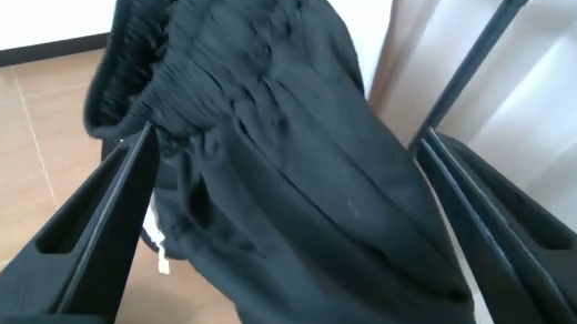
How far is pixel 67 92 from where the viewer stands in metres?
1.636

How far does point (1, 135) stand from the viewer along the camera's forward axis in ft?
4.523

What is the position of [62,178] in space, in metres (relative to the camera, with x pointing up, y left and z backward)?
(-0.064, 0.891, -1.352)

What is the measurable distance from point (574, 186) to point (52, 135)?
5.641 ft

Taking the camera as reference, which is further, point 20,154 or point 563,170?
point 20,154

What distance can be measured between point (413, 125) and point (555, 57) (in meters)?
0.326

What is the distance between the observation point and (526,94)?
65.6 cm

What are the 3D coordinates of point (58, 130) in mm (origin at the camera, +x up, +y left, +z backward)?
(137, 1001, -1486)

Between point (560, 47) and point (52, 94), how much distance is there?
1849mm

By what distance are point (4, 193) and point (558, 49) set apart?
1627 millimetres

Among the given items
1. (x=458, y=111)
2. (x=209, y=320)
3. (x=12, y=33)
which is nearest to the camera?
(x=458, y=111)

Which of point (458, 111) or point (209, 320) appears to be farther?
point (209, 320)

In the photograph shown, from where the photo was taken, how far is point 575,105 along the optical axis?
604mm

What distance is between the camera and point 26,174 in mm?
1305

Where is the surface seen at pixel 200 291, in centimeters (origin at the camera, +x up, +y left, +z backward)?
(-44.7, 30.5, -122.3)

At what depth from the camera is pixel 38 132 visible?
1.450m

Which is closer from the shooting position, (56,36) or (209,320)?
(209,320)

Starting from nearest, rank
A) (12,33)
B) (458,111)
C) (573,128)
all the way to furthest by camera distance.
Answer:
(573,128) → (458,111) → (12,33)

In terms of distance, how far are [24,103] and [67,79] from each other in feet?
0.803

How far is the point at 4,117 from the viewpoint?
4.726ft

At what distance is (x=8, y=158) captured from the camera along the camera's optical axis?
1.326 meters

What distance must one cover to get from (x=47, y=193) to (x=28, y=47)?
2.893ft

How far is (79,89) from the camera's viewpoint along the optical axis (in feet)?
5.392
